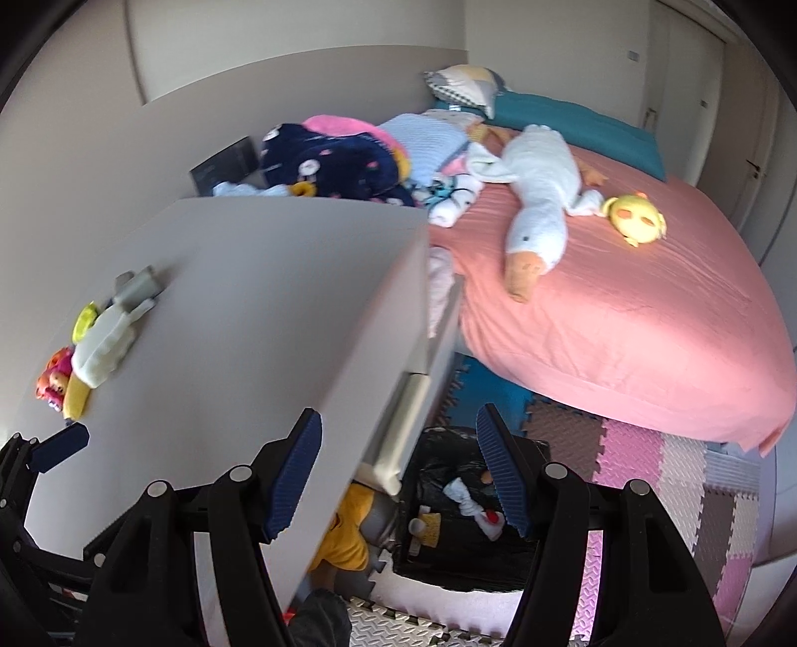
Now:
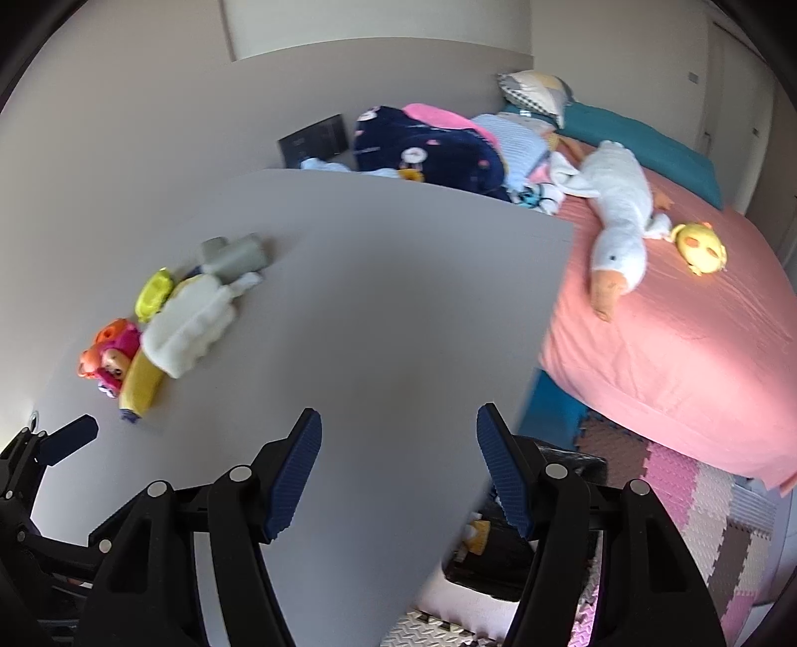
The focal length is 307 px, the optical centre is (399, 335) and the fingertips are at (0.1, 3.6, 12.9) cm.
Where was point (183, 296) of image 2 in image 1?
[98, 324]
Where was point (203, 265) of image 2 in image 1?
[114, 297]
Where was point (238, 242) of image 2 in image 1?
[138, 275]
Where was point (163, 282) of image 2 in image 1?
[88, 314]
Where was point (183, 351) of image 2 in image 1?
[97, 366]
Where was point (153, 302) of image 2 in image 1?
[83, 331]
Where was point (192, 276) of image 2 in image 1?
[108, 307]
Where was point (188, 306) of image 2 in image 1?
[100, 332]
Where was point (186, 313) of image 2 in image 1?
[99, 337]
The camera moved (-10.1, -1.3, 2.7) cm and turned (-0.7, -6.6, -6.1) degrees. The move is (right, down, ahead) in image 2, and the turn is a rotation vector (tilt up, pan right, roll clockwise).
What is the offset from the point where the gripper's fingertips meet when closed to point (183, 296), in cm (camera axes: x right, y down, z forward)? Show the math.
Same point in image 1: (98, 324)
Lens distortion: too large to triangulate
Depth by eye: about 19.4 cm
Right of the camera: about -16.8 cm
Down from the camera: about -3.0 cm
Offset = (right, down, depth) - fingertips = (-16.8, -3.0, 19.4) - (0.1, 3.6, 12.9) = (-16.9, -6.6, 6.5) cm
Would closing now pinch that exact spot? no
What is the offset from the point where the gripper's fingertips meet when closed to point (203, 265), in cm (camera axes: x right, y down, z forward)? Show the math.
Same point in image 1: (114, 297)
Lens distortion: too large to triangulate
Depth by eye: about 22.5 cm
Right of the camera: about -17.3 cm
Down from the camera: about -6.2 cm
Offset = (right, down, depth) - fingertips = (-17.3, -6.2, 22.5) - (0.1, 3.6, 12.9) = (-17.4, -9.8, 9.6) cm
Would closing now pinch that exact spot? no
